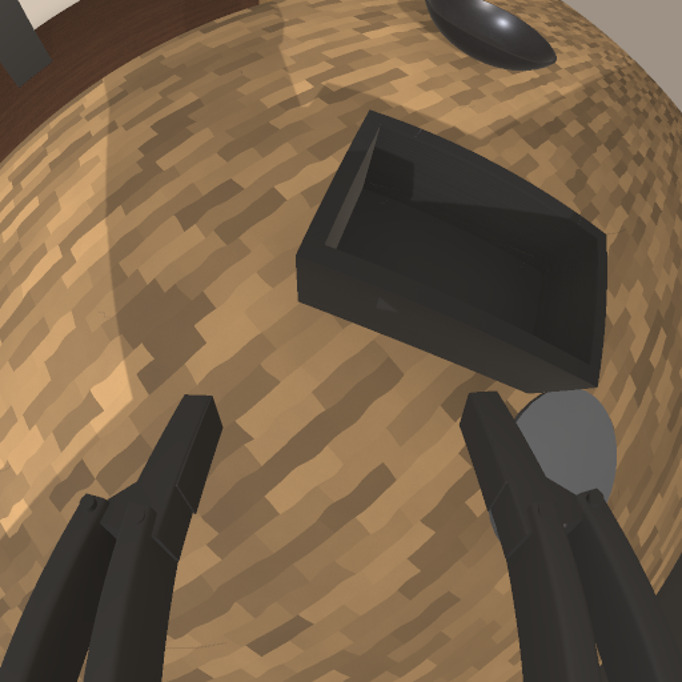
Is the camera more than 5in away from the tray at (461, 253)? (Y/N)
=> Y
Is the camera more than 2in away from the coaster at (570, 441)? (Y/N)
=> Y
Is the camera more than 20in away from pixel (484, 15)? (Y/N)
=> N
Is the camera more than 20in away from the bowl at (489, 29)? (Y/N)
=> N
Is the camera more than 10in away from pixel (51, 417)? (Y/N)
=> N
